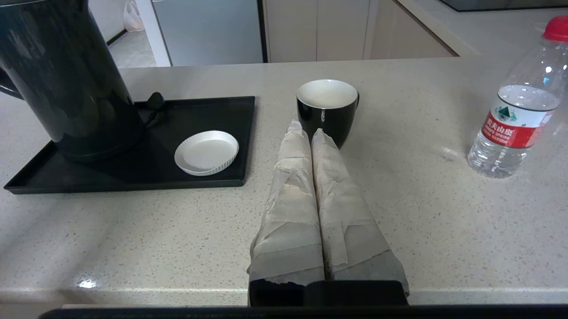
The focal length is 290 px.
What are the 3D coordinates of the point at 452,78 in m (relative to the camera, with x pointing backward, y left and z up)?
(-0.622, -0.366, 0.181)

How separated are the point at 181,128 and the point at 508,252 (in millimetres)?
517

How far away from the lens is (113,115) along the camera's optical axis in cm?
45.7

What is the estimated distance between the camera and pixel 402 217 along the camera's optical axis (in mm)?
365

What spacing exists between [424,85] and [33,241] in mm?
707

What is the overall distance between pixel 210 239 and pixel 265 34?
1.689 meters

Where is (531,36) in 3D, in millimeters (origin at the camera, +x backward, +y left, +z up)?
(-780, -675, 341)

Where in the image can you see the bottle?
(516, 106)

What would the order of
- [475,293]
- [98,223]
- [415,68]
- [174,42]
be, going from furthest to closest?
1. [174,42]
2. [415,68]
3. [98,223]
4. [475,293]

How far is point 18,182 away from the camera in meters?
0.427

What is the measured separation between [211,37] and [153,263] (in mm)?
1729

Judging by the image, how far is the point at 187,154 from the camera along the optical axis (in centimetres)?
46.8

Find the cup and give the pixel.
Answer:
(327, 108)

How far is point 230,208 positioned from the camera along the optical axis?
0.386 meters

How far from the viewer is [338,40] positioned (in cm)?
186.0

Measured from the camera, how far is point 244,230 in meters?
0.360

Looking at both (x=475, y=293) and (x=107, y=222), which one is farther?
(x=107, y=222)

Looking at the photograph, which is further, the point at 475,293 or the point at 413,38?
the point at 413,38

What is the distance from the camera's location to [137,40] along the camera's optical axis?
3869 mm
